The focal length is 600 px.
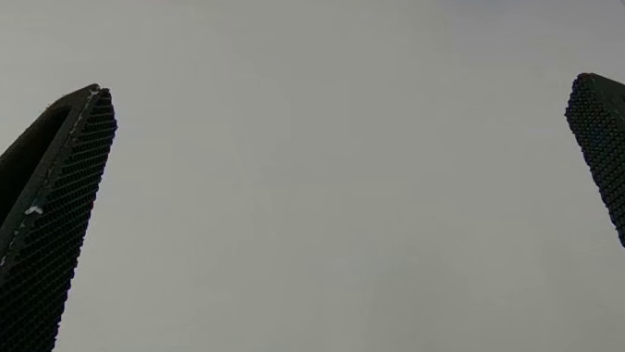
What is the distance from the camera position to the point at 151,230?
272 millimetres

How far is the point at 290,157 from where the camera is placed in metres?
0.314

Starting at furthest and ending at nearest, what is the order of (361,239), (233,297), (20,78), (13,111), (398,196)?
(20,78), (13,111), (398,196), (361,239), (233,297)

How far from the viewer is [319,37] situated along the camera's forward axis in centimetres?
40.2

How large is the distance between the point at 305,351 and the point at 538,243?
4.87 inches

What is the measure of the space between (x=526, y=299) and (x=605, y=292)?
3.7 cm

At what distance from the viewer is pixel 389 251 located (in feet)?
0.900

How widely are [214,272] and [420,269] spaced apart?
8.9 centimetres

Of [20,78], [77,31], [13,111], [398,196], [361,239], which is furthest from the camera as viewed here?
[77,31]

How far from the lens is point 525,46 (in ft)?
1.354

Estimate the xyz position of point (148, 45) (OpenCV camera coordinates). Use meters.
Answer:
(-0.106, -0.083, 0.378)

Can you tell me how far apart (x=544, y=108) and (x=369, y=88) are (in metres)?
0.105

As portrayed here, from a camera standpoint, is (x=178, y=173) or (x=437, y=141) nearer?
(x=178, y=173)

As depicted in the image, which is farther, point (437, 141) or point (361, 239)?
point (437, 141)

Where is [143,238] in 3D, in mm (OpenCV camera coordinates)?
(-75, 27, 268)

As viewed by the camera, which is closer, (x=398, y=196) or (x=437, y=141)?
(x=398, y=196)

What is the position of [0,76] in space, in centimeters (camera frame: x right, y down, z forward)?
(-18.4, -5.8, 34.4)

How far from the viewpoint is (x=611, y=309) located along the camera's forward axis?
26.1 cm

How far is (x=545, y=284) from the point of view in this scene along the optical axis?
268mm

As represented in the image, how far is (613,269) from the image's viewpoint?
277 millimetres

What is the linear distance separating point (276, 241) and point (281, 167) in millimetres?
48

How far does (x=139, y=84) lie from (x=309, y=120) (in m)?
0.103

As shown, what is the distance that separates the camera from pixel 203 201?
286mm
